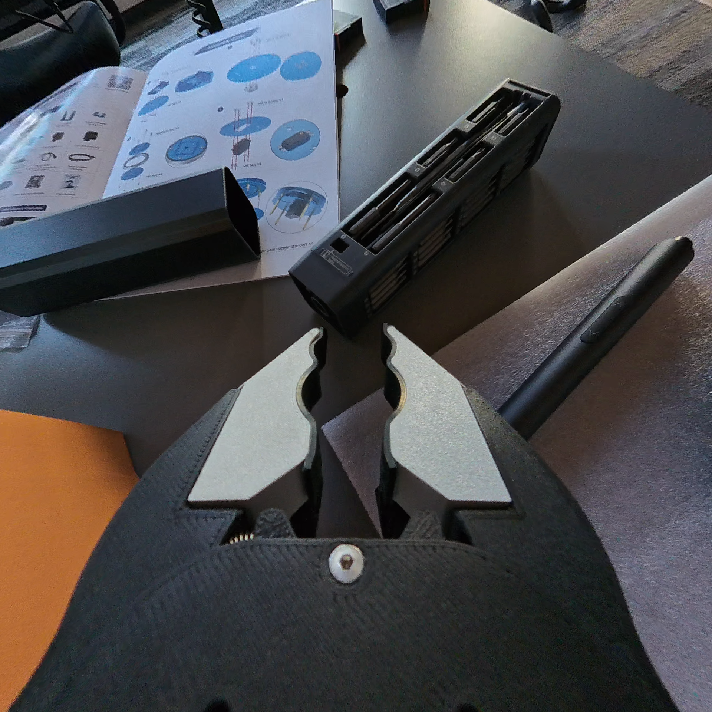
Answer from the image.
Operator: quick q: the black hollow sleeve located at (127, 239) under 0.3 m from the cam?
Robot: Yes.
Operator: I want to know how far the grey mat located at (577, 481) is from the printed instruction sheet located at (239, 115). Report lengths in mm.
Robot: Best guess: 343 mm.
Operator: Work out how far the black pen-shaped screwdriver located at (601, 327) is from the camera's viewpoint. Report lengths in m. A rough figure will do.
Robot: Depth: 0.13 m.
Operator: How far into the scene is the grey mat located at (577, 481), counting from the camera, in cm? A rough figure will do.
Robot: Depth: 13 cm.
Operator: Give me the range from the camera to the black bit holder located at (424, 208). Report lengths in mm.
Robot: About 149 mm from the camera.
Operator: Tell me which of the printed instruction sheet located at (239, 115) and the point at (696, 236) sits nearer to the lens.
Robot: The point at (696, 236) is closer to the camera.
